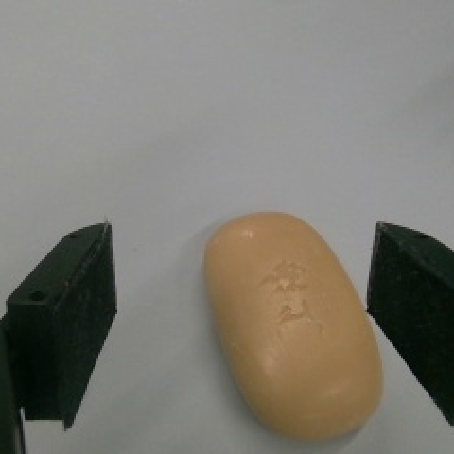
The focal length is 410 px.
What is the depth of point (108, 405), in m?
0.154
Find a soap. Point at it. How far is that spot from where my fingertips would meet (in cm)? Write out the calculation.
Where the fingertips would meet: at (233, 254), depth: about 11.4 cm
Soap: at (290, 320), depth: about 14.8 cm
Ahead = object depth - fingertip depth = 14.8 - 11.4 = 3.4 cm
Right of the fingertips: about 2.3 cm
Down from the fingertips: about 2.6 cm
Total distance = sqrt(ahead^2 + right^2 + down^2) = sqrt(3.4^2 + 2.3^2 + 2.6^2) = 4.9 cm
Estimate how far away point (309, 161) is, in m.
0.223
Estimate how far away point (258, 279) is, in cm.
15.8
